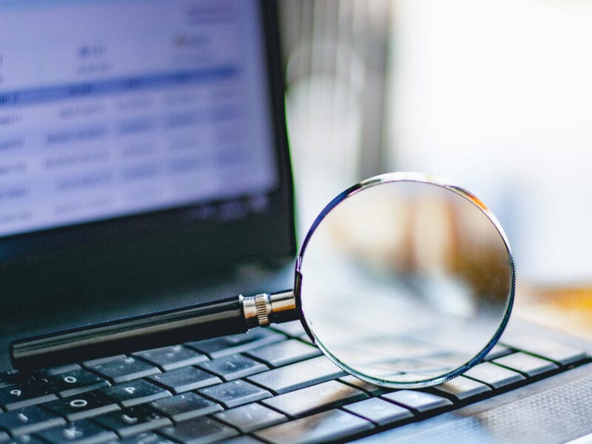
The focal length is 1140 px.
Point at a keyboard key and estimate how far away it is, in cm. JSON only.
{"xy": [315, 398], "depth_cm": 31.1}
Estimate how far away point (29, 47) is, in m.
0.375
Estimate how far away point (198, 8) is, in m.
0.410
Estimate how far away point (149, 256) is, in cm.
40.9
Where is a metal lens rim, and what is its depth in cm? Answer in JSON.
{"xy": [422, 180], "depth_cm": 33.5}
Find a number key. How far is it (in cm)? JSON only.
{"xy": [76, 382], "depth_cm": 32.8}
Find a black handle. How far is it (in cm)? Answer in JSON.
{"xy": [130, 334], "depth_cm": 32.5}
